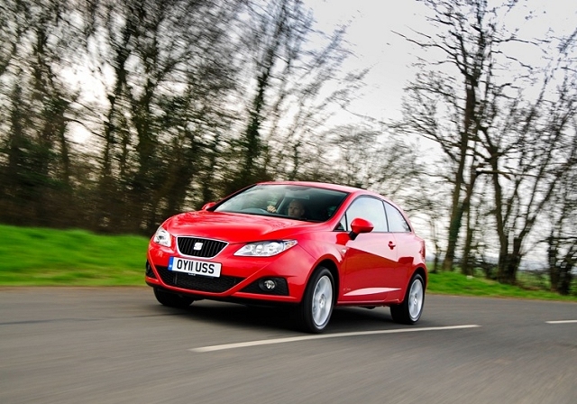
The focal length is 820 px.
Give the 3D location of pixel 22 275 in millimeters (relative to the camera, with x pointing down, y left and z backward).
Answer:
(1036, 3743, -11508)

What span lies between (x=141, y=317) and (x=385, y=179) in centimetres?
2430

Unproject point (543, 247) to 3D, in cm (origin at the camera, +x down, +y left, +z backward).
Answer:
(181, -1011, -3241)

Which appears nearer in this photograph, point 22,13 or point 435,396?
point 435,396

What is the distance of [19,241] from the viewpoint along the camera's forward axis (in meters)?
13.4

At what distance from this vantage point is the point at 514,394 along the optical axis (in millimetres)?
6176

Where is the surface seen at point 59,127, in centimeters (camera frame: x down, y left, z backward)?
(-154, 475, -1691)

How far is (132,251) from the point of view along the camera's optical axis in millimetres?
15906

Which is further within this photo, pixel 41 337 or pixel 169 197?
pixel 169 197

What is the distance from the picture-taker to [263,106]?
21.2 metres

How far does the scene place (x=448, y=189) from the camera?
3095cm

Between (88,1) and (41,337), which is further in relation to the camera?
(88,1)

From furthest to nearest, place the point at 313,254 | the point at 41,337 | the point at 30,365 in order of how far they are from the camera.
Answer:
1. the point at 313,254
2. the point at 41,337
3. the point at 30,365

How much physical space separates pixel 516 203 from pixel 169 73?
57.9 feet

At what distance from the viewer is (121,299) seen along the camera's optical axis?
962cm

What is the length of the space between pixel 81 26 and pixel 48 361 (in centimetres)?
1390

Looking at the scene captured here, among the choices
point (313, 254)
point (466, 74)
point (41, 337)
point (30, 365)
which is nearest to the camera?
point (30, 365)

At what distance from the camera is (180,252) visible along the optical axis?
820 centimetres

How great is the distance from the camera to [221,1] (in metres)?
19.7

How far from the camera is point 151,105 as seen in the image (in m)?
19.0

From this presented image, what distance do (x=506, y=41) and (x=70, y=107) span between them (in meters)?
17.4

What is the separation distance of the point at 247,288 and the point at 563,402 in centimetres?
313

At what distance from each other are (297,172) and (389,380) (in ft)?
54.1
